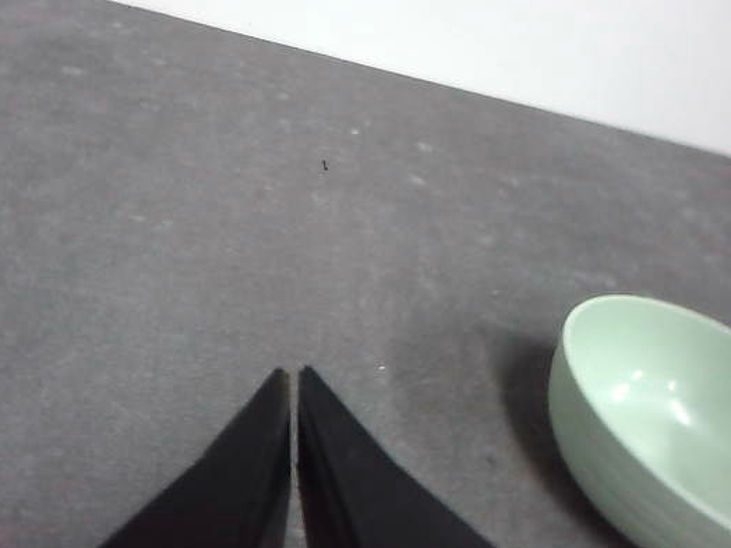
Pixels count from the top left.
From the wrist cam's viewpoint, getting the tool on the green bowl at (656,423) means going down.
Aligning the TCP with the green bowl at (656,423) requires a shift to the right.
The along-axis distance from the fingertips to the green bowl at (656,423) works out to 0.15 m.
